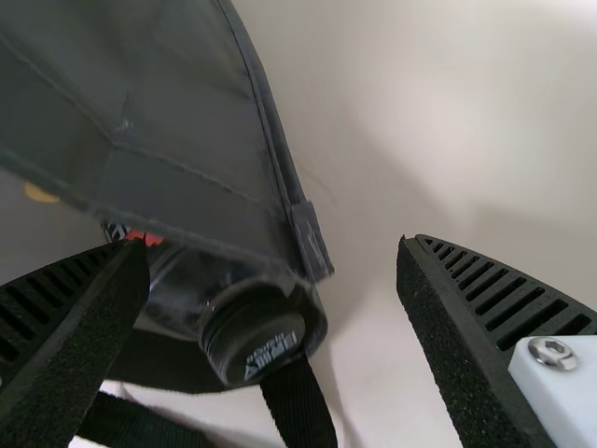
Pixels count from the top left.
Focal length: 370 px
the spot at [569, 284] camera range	0.15 m.
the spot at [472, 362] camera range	0.07 m.
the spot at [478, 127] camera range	0.20 m.
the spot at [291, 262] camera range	0.12 m.
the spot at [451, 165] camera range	0.19 m.
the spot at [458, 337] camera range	0.07 m.
